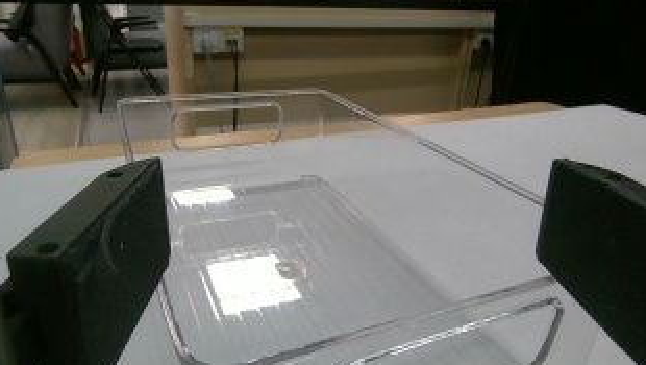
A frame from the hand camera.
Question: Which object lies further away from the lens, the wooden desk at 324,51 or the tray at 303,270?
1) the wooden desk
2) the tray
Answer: 1) the wooden desk

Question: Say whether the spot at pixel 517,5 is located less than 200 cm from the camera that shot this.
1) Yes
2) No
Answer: 1) Yes

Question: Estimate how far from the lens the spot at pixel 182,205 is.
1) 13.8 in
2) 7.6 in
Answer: 1) 13.8 in

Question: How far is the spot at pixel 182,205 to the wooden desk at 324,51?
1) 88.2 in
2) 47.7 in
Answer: 2) 47.7 in

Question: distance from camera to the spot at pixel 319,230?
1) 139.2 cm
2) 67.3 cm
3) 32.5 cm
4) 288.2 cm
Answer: 3) 32.5 cm

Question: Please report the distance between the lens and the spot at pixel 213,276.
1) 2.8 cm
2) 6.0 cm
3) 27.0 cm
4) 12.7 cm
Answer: 3) 27.0 cm

